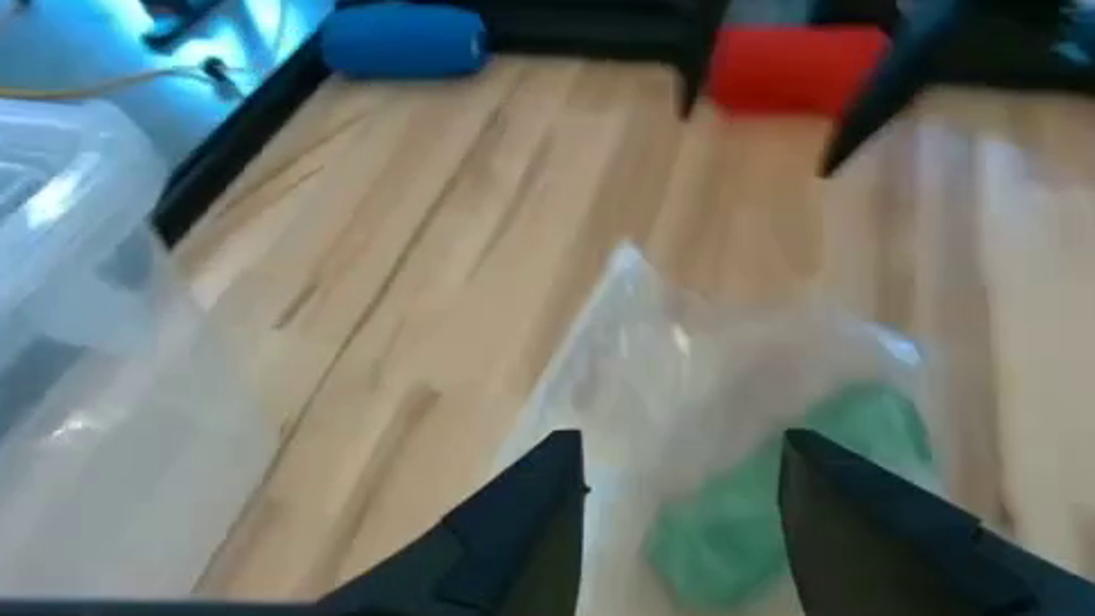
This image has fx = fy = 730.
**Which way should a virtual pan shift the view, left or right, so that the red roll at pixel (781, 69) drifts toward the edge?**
Left

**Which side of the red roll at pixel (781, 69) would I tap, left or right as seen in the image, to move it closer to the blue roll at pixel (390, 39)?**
Right

